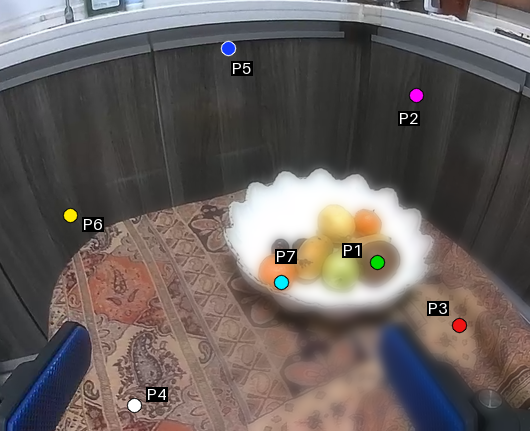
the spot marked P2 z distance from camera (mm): 598
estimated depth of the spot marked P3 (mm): 399
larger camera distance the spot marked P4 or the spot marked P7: spot marked P7
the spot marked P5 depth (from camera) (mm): 577
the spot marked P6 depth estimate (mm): 602
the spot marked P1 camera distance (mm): 437
